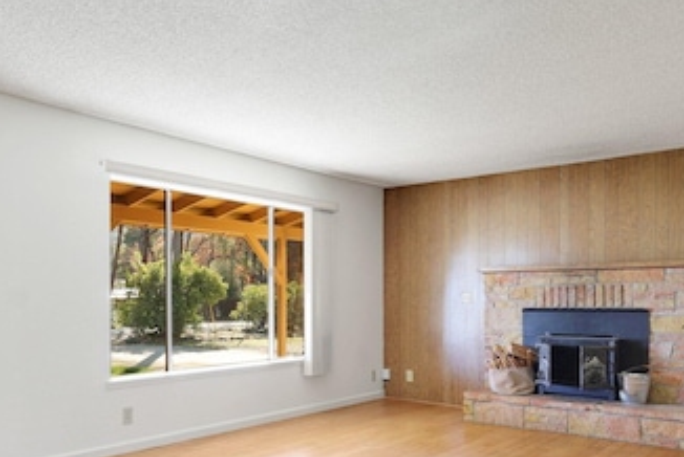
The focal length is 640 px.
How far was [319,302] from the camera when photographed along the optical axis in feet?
21.4

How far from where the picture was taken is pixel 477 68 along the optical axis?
381 cm

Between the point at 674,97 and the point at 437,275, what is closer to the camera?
the point at 674,97

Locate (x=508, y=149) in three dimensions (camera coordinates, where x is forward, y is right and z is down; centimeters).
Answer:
(578, 142, -65)

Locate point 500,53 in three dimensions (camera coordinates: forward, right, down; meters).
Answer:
(3.61, 0.83, -0.91)

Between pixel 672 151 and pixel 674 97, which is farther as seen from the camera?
pixel 672 151

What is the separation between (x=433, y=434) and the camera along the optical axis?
5349 mm

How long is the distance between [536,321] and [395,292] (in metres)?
1.71

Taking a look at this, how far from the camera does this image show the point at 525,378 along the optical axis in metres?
6.04

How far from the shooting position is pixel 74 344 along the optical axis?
14.2 ft

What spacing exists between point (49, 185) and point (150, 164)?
0.83 meters

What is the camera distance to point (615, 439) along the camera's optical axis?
5.22 meters

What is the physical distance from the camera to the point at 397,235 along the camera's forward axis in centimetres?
748

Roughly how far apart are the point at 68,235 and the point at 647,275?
4758 millimetres

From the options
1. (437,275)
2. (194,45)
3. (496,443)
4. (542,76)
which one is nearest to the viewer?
(194,45)

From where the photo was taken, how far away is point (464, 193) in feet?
23.1

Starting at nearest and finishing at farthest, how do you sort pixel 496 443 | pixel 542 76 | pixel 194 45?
pixel 194 45
pixel 542 76
pixel 496 443

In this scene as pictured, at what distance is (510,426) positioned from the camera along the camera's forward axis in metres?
5.72

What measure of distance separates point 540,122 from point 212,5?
9.34 feet

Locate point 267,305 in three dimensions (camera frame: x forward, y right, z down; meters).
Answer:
(6.49, -0.77, 0.80)

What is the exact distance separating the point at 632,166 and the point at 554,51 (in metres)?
2.90

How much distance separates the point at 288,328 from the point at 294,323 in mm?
93
